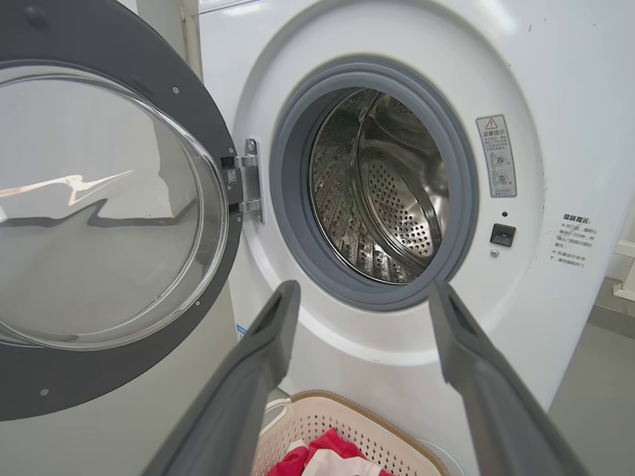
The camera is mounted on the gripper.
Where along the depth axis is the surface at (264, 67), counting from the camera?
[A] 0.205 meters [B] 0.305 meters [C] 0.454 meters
C
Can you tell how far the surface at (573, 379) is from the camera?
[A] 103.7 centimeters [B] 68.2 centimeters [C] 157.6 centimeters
B
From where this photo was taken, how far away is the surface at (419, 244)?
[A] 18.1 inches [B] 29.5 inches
B
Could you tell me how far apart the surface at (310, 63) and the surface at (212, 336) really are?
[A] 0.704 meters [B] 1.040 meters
A
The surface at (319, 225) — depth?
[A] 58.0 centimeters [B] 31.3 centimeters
A
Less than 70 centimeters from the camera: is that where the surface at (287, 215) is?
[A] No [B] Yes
B
